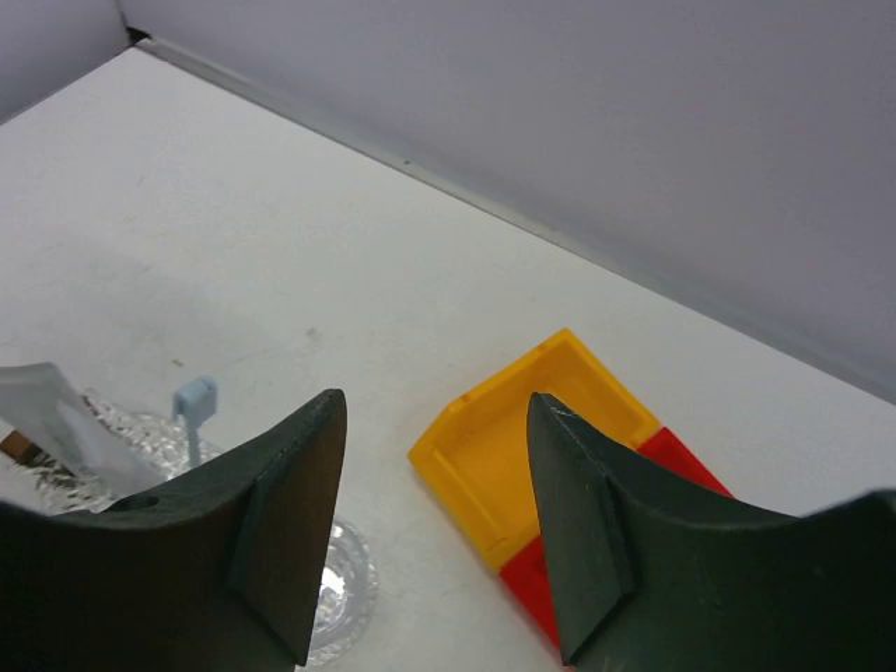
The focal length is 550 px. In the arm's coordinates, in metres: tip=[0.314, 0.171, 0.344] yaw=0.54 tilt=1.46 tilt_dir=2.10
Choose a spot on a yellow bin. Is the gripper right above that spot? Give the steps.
Yellow bin: pixel (471, 455)
Spot straight below the gripper: (390, 599)
Gap right in the picture ≈ 0.068 m
Gap up in the picture ≈ 0.120 m
Picture right, in the arm's axes = (cos(yaw), sin(yaw)) = (cos(0.54), sin(0.54)) = (0.858, 0.514)
Picture up, in the arm's axes = (-sin(yaw), cos(yaw)) = (-0.514, 0.858)
Move = gap right × picture right + gap up × picture up = 0.068 × (0.858, 0.514) + 0.120 × (-0.514, 0.858) = (-0.003, 0.138) m
New position = tip + move = (0.314, 0.171) + (-0.003, 0.138) = (0.311, 0.309) m
Distance to move = √((-0.003)² + 0.138²) = 0.138 m
Lined up (within 0.02 m)? 0.138 ≥ 0.02, so no
